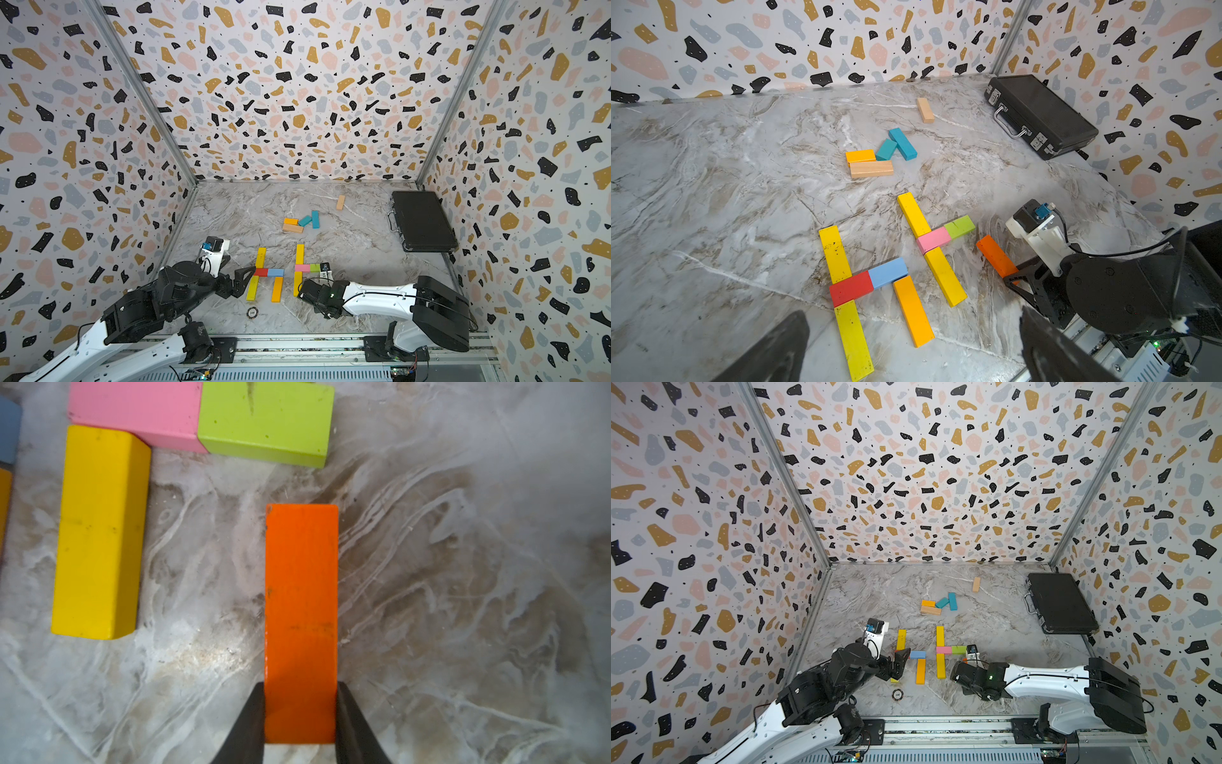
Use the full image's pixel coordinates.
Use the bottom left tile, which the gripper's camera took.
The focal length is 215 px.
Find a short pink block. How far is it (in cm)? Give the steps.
Position in the image: (135, 411)
Edge pixels: (69, 417), (198, 417)
Apparent size = 198 - 69 = 129 px
Physical size ≈ 5.9 cm
Depth = focal length × physical size / apparent size = 215 × 5.9 / 129 = 9.8 cm
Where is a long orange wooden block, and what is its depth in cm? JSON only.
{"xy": [301, 614], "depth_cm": 8.3}
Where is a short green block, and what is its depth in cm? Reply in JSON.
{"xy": [264, 417], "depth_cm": 9.7}
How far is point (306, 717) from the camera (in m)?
0.084
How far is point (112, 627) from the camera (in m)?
0.099
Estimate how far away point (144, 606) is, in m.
0.113
